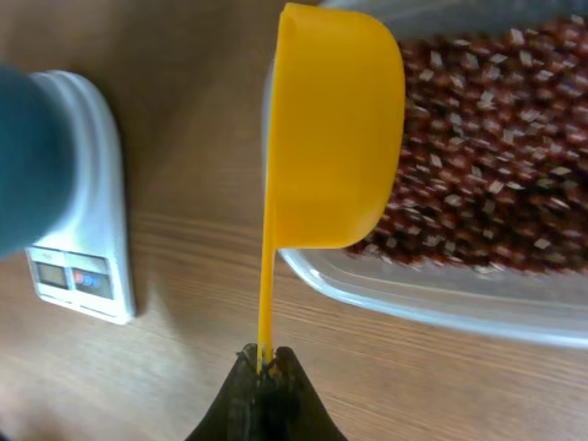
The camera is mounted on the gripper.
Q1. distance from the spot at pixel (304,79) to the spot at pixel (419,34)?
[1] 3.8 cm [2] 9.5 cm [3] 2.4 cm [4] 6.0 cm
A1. 2

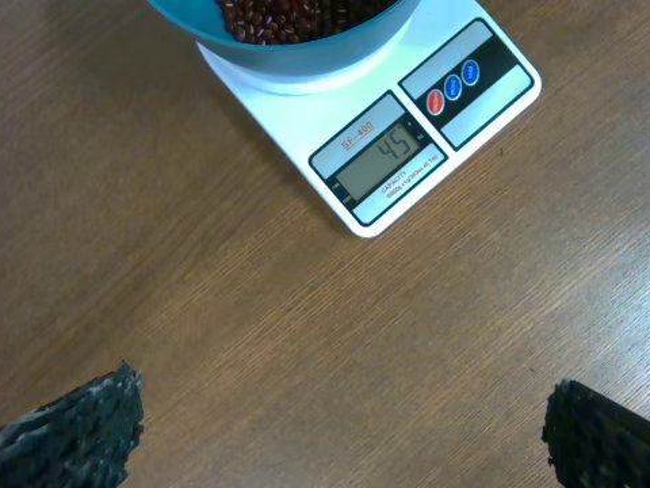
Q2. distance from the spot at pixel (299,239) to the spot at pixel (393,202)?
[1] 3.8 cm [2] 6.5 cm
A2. 2

